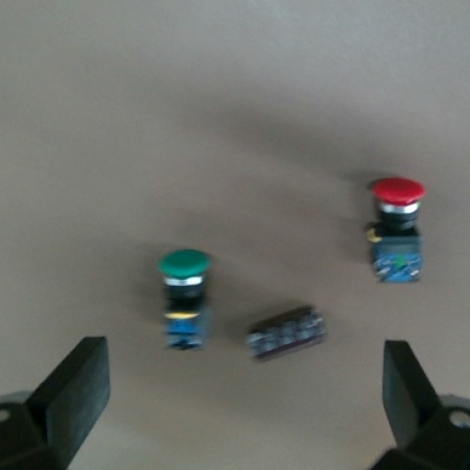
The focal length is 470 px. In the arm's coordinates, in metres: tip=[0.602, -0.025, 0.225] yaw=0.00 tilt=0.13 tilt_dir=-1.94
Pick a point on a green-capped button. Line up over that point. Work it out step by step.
Green-capped button: pixel (183, 263)
Spot straight below the gripper: (278, 187)
Offset right in the picture ≈ -0.078 m
Offset up in the picture ≈ -0.059 m
Picture right, in the arm's axes = (cos(yaw), sin(yaw)) = (cos(0.00), sin(0.00)) = (1.000, 0.000)
Picture up, in the arm's axes = (-sin(yaw), cos(yaw)) = (0.000, 1.000)
Move = offset right · picture right + offset up · picture up = -0.078 · (1.000, 0.000) + (-0.059) · (0.000, 1.000) = (-0.078, -0.059) m
Goal = tip + move = (0.602, -0.025) + (-0.078, -0.059) = (0.524, -0.084) m
Length of the move = √((-0.078)² + (-0.059)²) = 0.098 m
Lined up before moving (within 0.02 m)? 0.098 ≥ 0.02, so no
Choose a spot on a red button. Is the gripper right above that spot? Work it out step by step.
Red button: pixel (393, 190)
Spot straight below the gripper: (278, 187)
Offset right in the picture ≈ 0.090 m
Offset up in the picture ≈ 0.003 m
Picture right, in the arm's axes = (cos(yaw), sin(yaw)) = (cos(0.00), sin(0.00)) = (1.000, 0.000)
Picture up, in the arm's axes = (-sin(yaw), cos(yaw)) = (0.000, 1.000)
Move = offset right · picture right + offset up · picture up = 0.090 · (1.000, 0.000) + 0.003 · (0.000, 1.000) = (0.090, 0.003) m
Goal = tip + move = (0.602, -0.025) + (0.090, 0.003) = (0.692, -0.022) m
Length of the move = √(0.090² + 0.003²) = 0.090 m
Lined up (within 0.02 m)? 0.090 ≥ 0.02, so no
